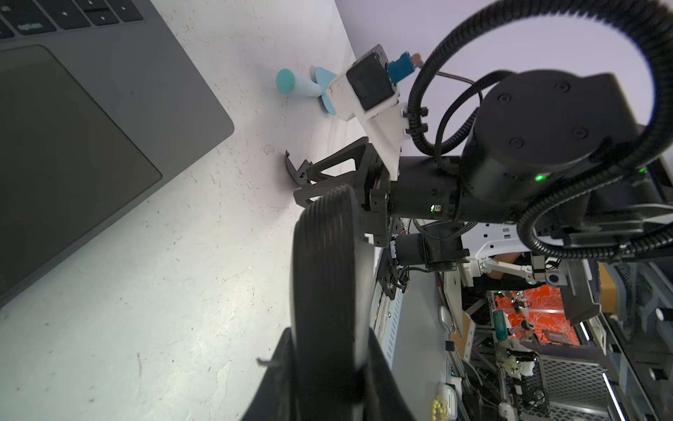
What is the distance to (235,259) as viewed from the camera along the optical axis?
0.214m

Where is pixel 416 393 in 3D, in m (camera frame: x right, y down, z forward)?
(0.185, 0.380, 0.514)

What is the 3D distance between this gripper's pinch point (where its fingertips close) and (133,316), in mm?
137

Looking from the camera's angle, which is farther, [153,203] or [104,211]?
[153,203]

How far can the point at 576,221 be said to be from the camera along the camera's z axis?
178 mm

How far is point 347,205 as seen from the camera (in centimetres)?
7.5

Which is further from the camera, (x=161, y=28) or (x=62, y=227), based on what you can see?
(x=161, y=28)

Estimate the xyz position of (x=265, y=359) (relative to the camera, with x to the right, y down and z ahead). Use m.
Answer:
(-0.062, 0.133, 0.222)

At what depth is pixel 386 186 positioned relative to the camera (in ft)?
0.654

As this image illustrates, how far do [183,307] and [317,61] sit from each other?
0.387 meters

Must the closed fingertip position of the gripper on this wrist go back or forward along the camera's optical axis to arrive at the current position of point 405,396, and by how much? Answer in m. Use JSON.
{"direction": "back", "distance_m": 0.032}

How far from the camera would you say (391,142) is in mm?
192

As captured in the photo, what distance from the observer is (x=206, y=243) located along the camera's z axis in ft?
0.638

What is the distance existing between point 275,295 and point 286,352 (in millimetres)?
176

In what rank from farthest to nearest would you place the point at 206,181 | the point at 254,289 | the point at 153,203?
the point at 254,289, the point at 206,181, the point at 153,203

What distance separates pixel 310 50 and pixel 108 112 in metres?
0.322

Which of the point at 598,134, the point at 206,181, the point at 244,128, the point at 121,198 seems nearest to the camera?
the point at 598,134

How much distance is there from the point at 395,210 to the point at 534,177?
0.349ft

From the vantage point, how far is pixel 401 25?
0.558m

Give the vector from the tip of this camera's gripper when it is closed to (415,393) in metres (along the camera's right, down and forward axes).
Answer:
(0.182, 0.325, 0.415)

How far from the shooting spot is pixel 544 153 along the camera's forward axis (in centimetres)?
12.7

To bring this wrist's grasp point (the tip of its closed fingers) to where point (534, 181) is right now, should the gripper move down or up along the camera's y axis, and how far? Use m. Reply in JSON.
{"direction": "up", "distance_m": 0.064}

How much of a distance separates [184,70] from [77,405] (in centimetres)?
21.6

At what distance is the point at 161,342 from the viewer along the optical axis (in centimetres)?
15.8

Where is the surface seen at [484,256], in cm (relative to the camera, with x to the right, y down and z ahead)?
(25.5, 7.6, 39.3)

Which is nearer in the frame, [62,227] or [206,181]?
[62,227]
